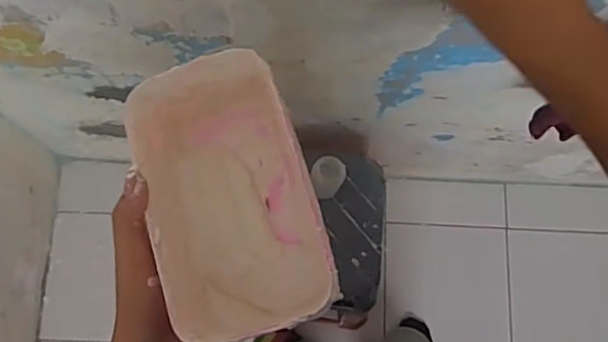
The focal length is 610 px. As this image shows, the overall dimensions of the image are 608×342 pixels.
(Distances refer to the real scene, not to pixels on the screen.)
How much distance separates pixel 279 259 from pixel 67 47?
1.769 ft

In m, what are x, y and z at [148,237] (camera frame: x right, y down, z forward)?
(-0.102, 0.044, 0.396)

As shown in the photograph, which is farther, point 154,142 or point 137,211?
point 154,142

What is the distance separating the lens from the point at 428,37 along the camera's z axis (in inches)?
29.96

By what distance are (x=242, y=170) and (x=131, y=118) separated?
9.4 cm

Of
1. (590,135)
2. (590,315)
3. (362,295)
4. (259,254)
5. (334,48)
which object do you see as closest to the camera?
(590,135)

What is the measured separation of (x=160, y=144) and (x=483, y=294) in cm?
122.9

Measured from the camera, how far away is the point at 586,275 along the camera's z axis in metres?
1.39

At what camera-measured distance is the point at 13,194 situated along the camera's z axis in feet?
3.91

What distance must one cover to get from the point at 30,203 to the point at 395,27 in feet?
2.94

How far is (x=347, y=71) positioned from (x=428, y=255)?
0.82 meters

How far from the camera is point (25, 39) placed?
0.81 metres

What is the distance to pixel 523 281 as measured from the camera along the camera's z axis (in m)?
1.47

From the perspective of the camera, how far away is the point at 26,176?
1248mm

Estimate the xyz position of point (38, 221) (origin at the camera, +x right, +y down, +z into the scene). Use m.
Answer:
(-0.570, 0.108, 1.291)

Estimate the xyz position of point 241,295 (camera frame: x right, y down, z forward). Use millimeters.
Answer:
(-46, 92, 449)

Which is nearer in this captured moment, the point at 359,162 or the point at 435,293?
the point at 359,162

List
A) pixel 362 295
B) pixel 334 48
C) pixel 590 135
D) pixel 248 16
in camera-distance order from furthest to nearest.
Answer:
pixel 362 295
pixel 334 48
pixel 248 16
pixel 590 135

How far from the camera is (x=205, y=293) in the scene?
0.45m

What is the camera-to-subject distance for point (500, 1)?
1.237 ft

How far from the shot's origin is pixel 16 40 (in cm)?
81.4

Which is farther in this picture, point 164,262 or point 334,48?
point 334,48

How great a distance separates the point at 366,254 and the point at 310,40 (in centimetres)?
40.4
